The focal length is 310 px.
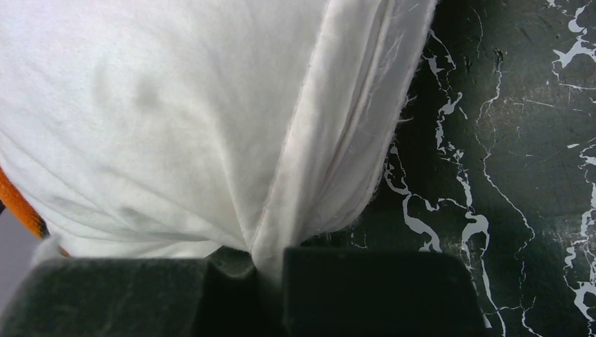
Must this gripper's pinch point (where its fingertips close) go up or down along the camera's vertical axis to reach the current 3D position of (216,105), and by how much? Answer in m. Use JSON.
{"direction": "up", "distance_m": 0.037}

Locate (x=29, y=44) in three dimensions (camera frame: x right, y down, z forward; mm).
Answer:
(-101, -48, 113)

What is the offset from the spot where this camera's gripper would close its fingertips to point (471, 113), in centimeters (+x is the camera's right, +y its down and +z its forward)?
(14.8, -6.5, 9.5)

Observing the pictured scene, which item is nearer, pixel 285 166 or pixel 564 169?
pixel 285 166

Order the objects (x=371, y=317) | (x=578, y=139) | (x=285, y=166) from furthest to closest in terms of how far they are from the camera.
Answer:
(x=578, y=139), (x=285, y=166), (x=371, y=317)

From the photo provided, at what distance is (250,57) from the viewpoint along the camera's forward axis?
86mm

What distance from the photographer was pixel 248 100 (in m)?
0.09

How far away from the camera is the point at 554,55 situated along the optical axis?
216mm

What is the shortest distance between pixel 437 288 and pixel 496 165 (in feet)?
0.82

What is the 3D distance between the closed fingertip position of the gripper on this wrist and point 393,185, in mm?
163

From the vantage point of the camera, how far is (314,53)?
8.4 cm

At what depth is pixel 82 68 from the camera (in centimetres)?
10.5

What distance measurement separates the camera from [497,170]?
23.6cm

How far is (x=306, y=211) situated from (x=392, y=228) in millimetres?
210

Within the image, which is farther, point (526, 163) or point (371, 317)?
point (526, 163)

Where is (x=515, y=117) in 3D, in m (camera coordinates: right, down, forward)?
(0.165, -0.041, 0.229)

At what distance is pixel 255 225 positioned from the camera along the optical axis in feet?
0.31

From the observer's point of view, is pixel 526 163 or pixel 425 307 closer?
pixel 425 307

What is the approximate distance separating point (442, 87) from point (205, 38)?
226mm

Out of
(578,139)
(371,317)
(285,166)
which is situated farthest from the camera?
(578,139)

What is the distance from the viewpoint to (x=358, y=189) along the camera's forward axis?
10.8cm

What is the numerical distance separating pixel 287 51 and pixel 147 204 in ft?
0.23

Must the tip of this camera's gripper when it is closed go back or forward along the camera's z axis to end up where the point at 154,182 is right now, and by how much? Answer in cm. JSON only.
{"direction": "back", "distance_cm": 4.7}

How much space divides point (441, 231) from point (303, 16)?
233 millimetres

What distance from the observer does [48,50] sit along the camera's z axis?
0.11 meters

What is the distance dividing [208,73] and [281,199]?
0.04 m

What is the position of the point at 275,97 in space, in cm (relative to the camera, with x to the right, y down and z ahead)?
(-0.7, -2.1, 8.7)
